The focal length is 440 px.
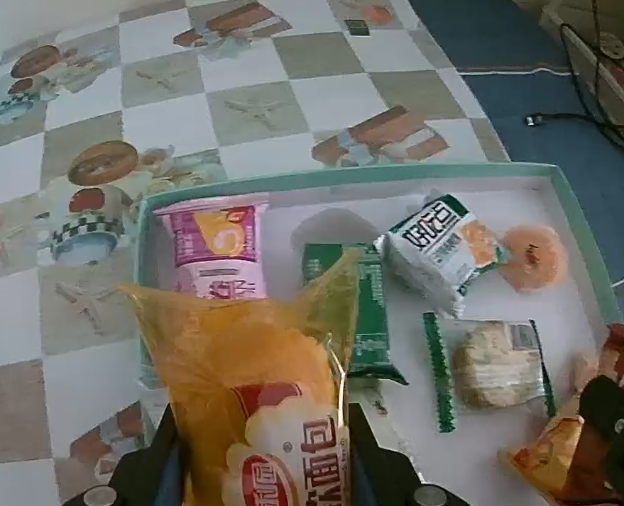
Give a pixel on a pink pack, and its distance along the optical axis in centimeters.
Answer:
(216, 249), 21.6 centimeters

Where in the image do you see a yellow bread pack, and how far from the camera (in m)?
(263, 441), 0.087 m

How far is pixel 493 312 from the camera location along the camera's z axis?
0.843ft

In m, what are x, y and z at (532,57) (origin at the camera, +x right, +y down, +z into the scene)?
(0.243, -0.217, 0.397)

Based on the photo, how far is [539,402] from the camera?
222 mm

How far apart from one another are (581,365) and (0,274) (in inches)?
15.18

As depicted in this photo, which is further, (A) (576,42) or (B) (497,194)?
(A) (576,42)

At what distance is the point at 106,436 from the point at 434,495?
0.638 feet

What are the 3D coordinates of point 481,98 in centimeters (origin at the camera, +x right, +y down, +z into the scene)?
(15.1, -13.8, 34.8)

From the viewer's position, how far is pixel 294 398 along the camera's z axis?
9.0cm

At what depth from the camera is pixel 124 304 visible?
0.237 metres

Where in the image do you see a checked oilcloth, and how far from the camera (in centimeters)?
(78, 114), 30.0 centimeters

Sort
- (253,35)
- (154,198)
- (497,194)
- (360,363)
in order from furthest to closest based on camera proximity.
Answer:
1. (253,35)
2. (497,194)
3. (154,198)
4. (360,363)

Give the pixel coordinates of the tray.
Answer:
[593, 256]

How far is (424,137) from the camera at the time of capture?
315mm

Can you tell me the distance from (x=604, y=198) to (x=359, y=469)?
357 millimetres

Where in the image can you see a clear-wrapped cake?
(490, 367)

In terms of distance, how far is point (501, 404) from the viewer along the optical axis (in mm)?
213

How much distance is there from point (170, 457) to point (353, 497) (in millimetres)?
43

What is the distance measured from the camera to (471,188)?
0.960 ft

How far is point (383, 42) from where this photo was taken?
36.5cm

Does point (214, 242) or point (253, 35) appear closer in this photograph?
point (214, 242)
